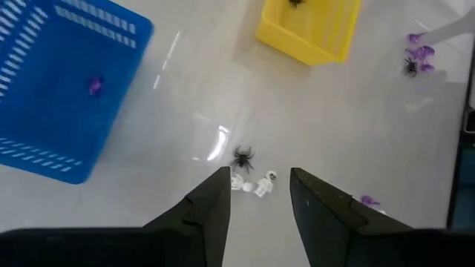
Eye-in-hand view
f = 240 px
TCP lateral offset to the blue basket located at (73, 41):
17.9 cm left
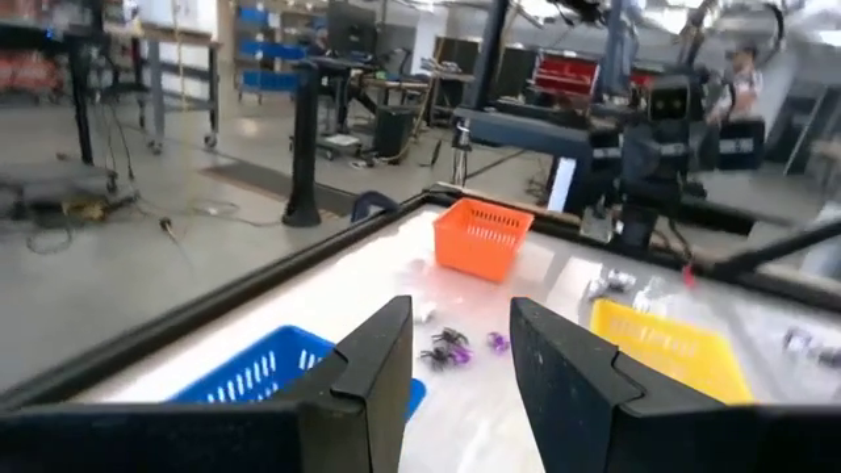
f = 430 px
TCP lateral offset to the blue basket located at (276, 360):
11.1 cm left
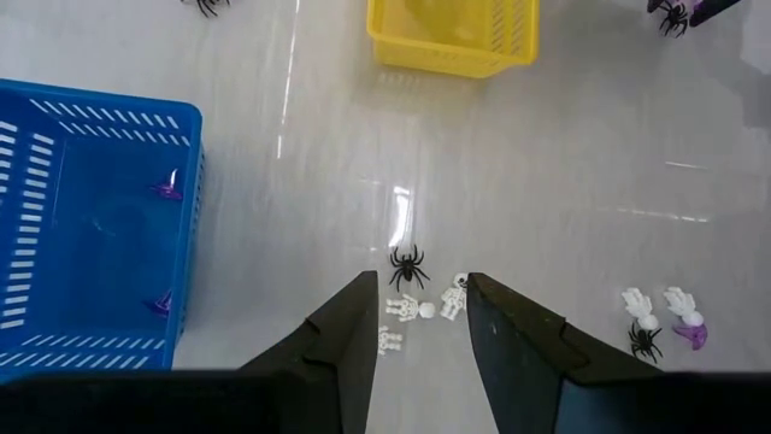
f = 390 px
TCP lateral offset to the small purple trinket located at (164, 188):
16.1 cm left
